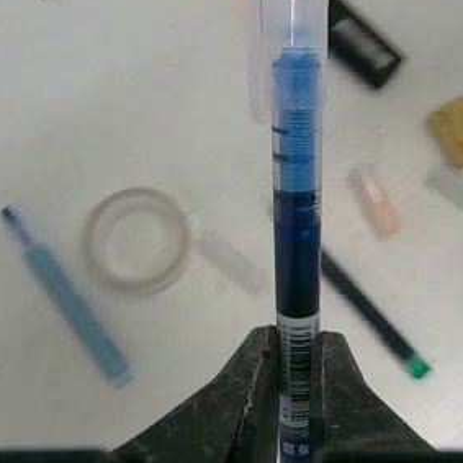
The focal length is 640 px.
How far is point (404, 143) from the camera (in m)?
0.343
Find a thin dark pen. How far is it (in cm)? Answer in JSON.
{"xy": [368, 314], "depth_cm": 32.9}
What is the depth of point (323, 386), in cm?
10.6
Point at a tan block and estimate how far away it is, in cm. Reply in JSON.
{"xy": [462, 131], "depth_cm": 33.5}
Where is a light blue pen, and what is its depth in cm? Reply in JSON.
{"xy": [66, 296], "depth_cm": 31.4}
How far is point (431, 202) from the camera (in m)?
0.341
